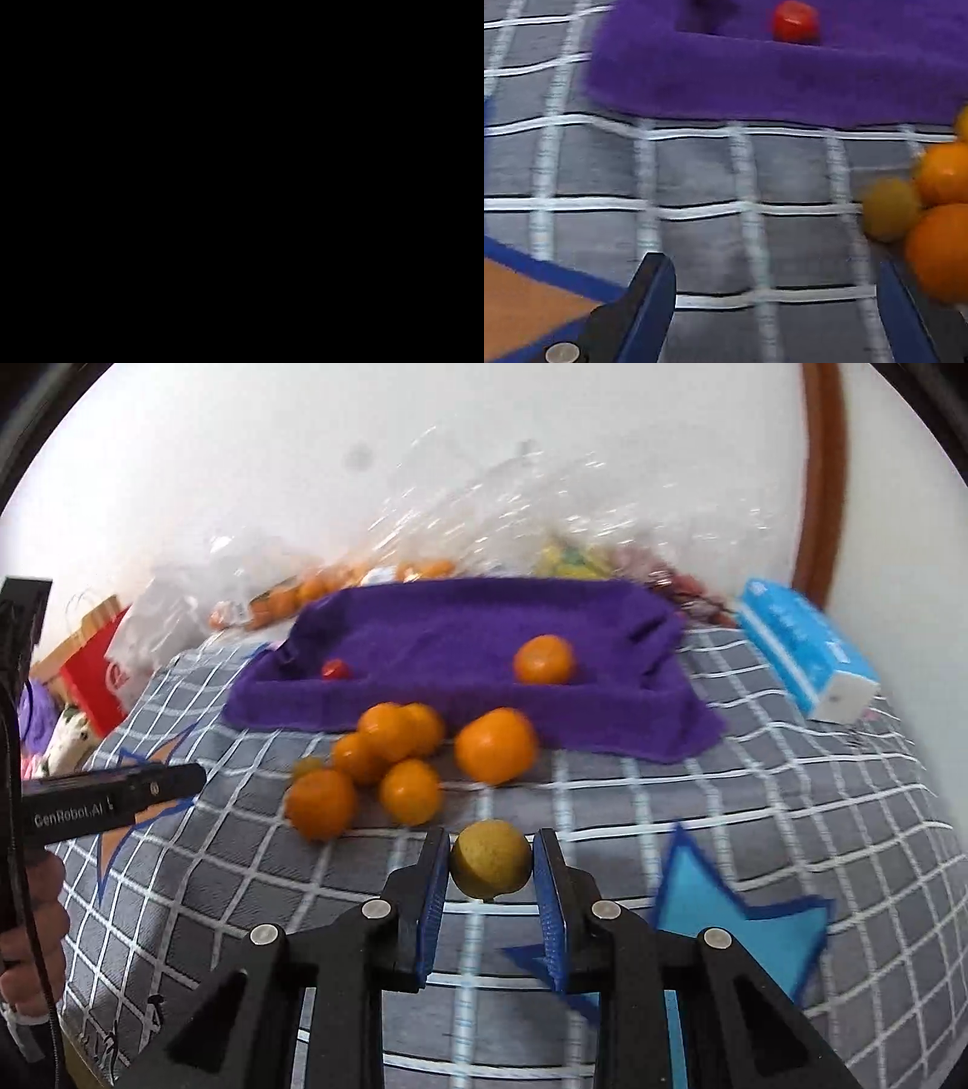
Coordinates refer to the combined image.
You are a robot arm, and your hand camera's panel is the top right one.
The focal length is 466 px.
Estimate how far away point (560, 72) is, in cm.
20.1
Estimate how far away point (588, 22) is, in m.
0.226
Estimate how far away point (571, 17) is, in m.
0.230
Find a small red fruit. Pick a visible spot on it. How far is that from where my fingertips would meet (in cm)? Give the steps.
Where the fingertips would meet: at (775, 267), depth ≈ 13.1 cm
Small red fruit: at (794, 21), depth ≈ 23.2 cm
Forward = object depth - fingertip depth = 23.2 - 13.1 = 10.1 cm
Right of the fingertips ≈ 0.9 cm
Down from the fingertips ≈ -9.9 cm
Distance = sqrt(forward^2 + right^2 + down^2) = sqrt(10.1^2 + 0.9^2 + (-9.9)^2) = 14.2 cm
